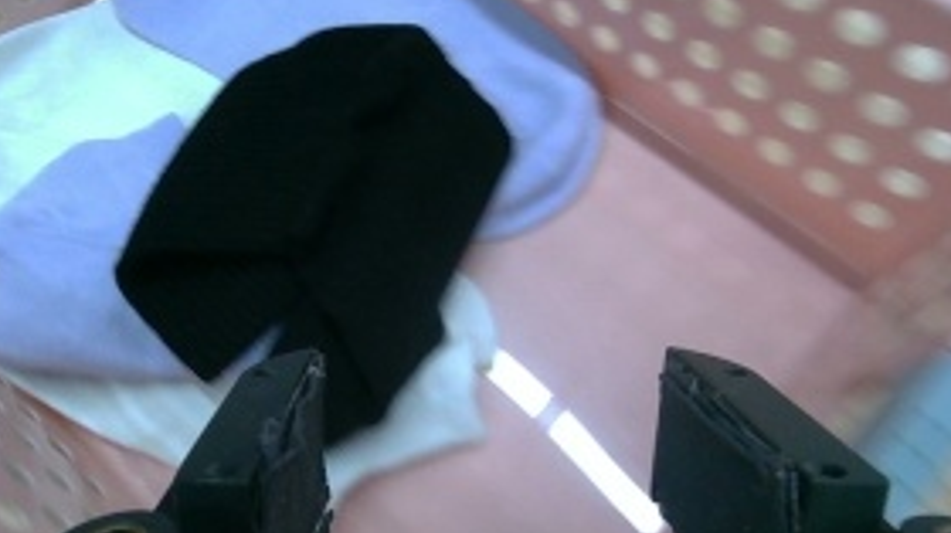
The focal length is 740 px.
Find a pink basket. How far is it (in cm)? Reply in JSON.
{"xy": [871, 168], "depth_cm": 18.3}
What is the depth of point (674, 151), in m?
0.226
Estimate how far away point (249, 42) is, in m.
0.249
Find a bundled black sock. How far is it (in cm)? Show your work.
Position in the image: (314, 205)
Opposite edges: (186, 140), (450, 272)
Size in pixels = √((450 - 186)² + (272 - 140)²) = 295 px
True size ≈ 8.9 cm
Depth = focal length · true size / size in pixels = 740 · 8.9 / 295 = 22.3 cm
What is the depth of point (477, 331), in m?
0.214
